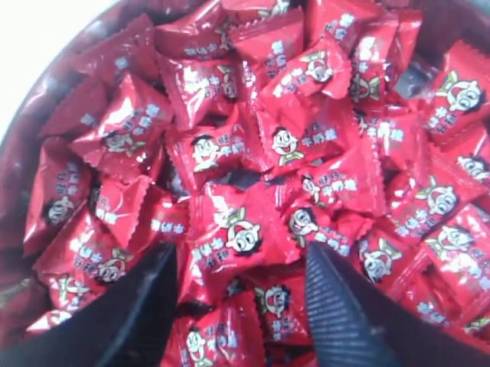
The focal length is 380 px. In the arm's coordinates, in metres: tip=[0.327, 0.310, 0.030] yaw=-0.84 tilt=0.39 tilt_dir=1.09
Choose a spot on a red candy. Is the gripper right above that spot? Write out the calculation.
Red candy: pixel (62, 181)
Where the gripper would land: (248, 254)
Error right in the picture ≈ -0.073 m
Error up in the picture ≈ 0.025 m
Picture right, in the arm's axes = (cos(yaw), sin(yaw)) = (cos(-0.84), sin(-0.84)) = (0.667, -0.745)
Picture up, in the arm's axes = (-sin(yaw), cos(yaw)) = (0.745, 0.667)
Move = error right × picture right + error up × picture up = -0.073 × (0.667, -0.745) + 0.025 × (0.745, 0.667) = (-0.030, 0.071) m
Target = tip + move = (0.327, 0.310) + (-0.030, 0.071) = (0.297, 0.381) m
Length of the move = √((-0.030)² + 0.071²) = 0.077 m
Lined up (within 0.02 m)? 0.077 ≥ 0.02, so no
